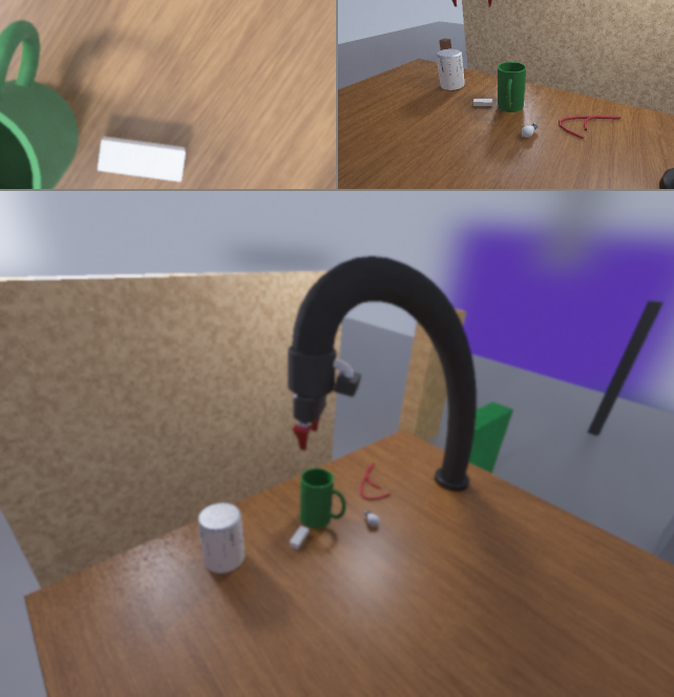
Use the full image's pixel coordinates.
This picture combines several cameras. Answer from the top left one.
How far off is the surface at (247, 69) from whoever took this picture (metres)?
0.348 metres
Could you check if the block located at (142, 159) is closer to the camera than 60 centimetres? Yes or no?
yes
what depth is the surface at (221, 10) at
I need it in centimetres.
34.5 centimetres
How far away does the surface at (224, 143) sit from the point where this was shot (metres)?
0.353 metres
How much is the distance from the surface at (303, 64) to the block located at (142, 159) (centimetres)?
11.3 centimetres
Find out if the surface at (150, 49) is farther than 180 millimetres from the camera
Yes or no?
yes
